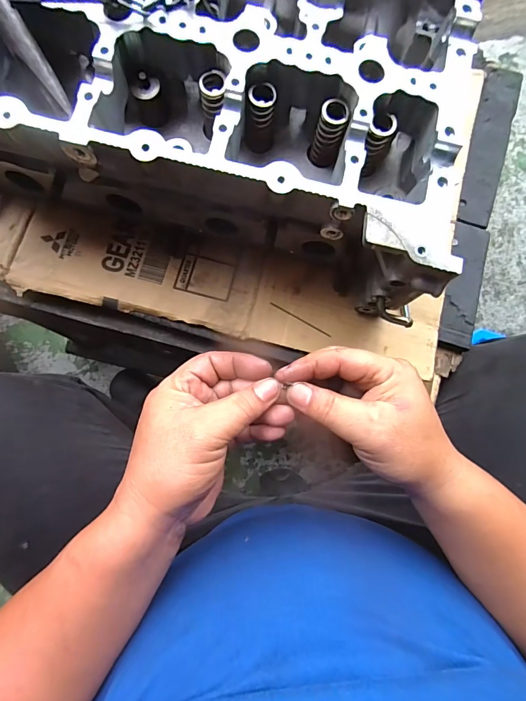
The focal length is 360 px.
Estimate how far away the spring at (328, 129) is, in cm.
30.6
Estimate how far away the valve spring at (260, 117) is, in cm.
30.4
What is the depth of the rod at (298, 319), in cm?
37.5
